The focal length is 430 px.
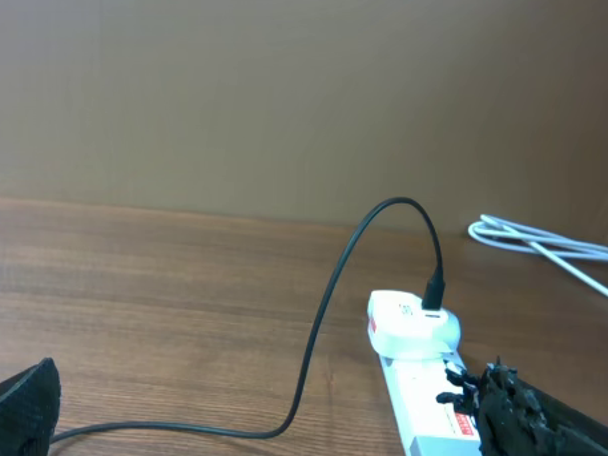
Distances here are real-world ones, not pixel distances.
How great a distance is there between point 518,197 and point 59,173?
666 millimetres

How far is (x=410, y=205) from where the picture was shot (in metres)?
0.657

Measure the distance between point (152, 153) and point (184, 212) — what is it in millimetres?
96

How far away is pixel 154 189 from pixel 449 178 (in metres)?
0.423

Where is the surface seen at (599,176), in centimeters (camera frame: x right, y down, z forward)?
(42.0, -7.4, 64.9)

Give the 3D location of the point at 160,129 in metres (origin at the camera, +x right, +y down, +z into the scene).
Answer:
(-0.196, -0.134, 0.573)

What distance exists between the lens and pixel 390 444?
0.308 metres

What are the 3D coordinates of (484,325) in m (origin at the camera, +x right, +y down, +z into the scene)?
(0.187, 0.101, 0.463)

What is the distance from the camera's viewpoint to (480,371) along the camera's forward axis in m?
0.395

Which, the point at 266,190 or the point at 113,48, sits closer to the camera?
the point at 113,48

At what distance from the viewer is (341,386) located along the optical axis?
0.353 meters

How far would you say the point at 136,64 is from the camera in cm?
53.5

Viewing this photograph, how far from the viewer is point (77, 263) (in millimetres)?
460

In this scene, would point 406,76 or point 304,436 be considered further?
point 406,76

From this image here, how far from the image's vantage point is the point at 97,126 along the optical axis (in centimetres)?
56.5

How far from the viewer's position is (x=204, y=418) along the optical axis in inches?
11.94

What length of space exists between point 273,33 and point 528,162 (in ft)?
1.301

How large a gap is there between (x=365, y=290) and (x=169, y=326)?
220mm

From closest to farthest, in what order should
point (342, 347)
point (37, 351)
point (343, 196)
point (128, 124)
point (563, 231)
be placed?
point (37, 351) < point (342, 347) < point (128, 124) < point (343, 196) < point (563, 231)

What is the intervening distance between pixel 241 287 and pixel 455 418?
244mm

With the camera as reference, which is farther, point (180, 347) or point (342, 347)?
point (342, 347)

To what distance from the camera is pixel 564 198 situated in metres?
0.662

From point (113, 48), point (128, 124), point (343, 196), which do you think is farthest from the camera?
point (343, 196)
